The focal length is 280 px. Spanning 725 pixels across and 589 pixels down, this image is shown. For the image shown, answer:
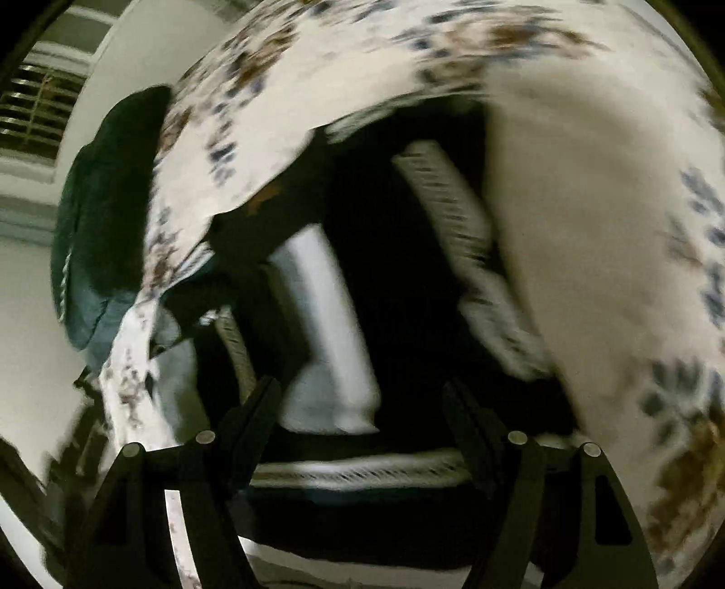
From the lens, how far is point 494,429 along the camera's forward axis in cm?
7.2

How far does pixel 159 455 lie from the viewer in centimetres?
6.3

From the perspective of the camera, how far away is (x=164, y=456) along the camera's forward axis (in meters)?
0.062

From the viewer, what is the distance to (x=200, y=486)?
48 mm

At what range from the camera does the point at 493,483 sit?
0.189ft

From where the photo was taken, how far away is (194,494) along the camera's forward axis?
4.5 centimetres
